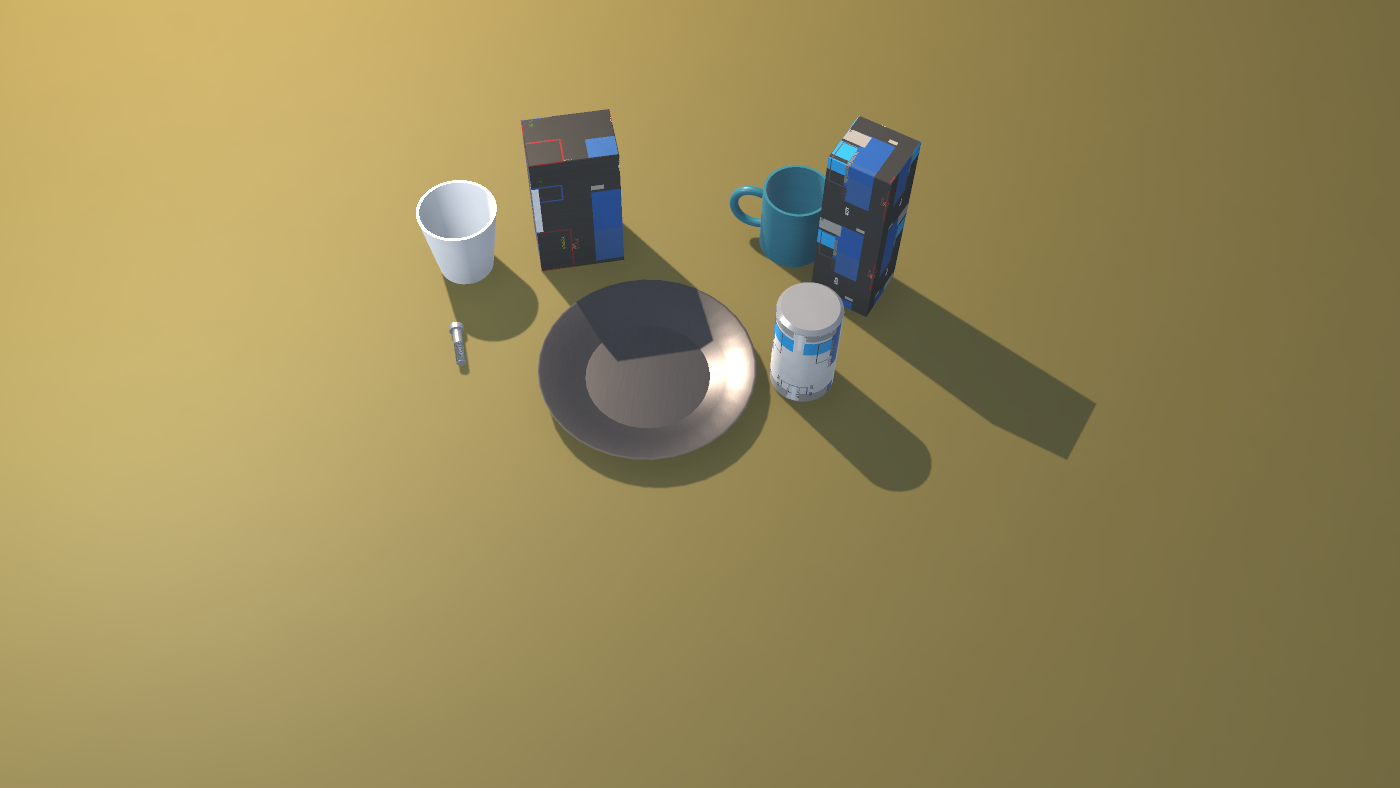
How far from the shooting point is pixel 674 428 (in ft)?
4.597

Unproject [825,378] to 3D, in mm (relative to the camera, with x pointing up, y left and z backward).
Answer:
(16, -127, -1403)

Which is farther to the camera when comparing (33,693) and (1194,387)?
(1194,387)

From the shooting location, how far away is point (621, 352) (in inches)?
57.31

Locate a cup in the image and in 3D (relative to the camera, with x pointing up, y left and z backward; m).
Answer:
(456, 220), at (0.189, 0.265, -1.510)

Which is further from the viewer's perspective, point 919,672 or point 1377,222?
point 1377,222

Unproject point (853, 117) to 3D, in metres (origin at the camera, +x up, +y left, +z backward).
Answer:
(0.330, -0.183, -1.656)

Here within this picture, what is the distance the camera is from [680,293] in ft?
4.860

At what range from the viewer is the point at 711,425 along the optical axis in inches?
54.86

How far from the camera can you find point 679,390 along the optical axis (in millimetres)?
1430

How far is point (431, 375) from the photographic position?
144.1 cm

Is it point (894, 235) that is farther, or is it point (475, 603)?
point (894, 235)

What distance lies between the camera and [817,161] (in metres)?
1.616

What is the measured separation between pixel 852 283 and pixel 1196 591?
1.501 ft

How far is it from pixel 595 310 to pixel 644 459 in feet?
0.642

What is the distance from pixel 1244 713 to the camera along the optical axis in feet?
4.101

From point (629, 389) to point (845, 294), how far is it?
0.255 metres

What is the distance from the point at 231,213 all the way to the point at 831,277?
67.6 cm

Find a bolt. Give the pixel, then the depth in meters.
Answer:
(458, 342), 1.450 meters
